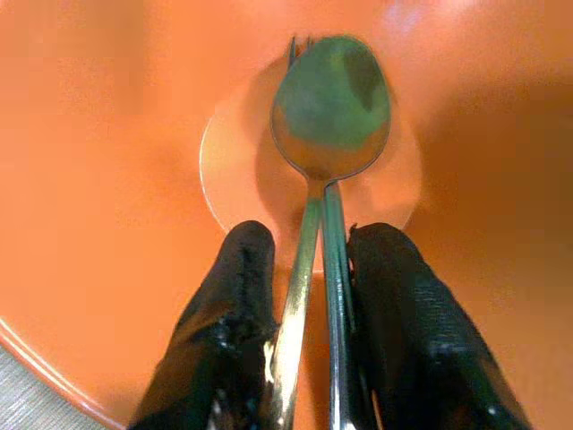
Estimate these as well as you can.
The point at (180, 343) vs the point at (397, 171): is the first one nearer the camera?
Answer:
yes
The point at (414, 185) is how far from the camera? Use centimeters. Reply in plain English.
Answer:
14.5 centimeters, roughly.
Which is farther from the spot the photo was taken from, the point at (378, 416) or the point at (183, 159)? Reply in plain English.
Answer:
The point at (183, 159) is the farther one.
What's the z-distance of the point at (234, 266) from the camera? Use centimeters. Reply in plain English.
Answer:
Somewhere near 7.5 centimeters.
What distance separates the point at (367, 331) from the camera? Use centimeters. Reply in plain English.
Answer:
Roughly 6.9 centimeters from the viewpoint.
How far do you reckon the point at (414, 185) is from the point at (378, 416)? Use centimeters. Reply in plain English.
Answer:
Around 9.9 centimeters, point to point.
